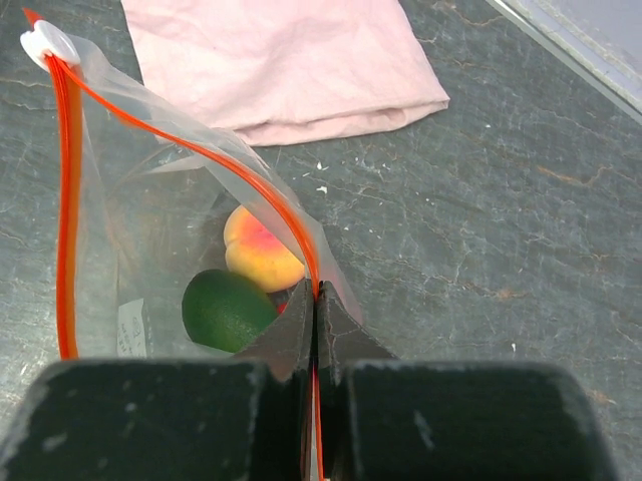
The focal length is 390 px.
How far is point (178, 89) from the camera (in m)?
0.368
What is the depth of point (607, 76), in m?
0.534
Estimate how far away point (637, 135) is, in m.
0.531
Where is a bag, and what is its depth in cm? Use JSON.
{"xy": [154, 180], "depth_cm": 35.4}
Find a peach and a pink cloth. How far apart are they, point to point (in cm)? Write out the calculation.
Peach: at (257, 256), depth ≈ 30.7 cm
Pink cloth: at (282, 72), depth ≈ 37.7 cm
Offset across the image ≈ 17.5 cm
Depth offset = 37.7 − 30.7 = 7.0 cm
Total distance = √(offset across the image² + depth offset²) = √(17.5² + 7.0²) = 18.8 cm
